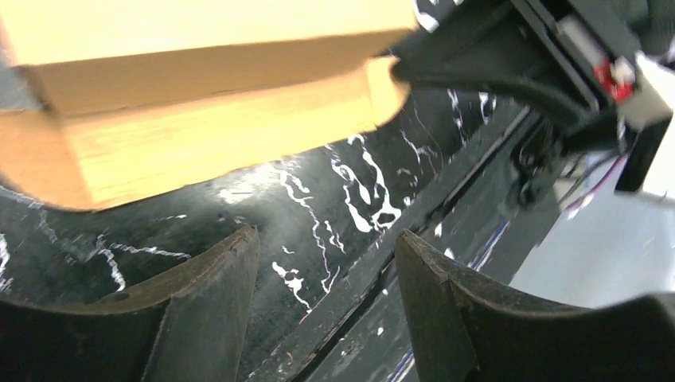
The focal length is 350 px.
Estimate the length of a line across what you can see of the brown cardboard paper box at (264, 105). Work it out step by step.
Physical size ≈ 20.5 cm
Endpoints: (48, 105), (401, 105)
Apparent size = 401 - 48 = 353 px
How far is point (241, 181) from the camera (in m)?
0.198
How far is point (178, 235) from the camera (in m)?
0.181
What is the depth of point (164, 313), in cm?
6.7
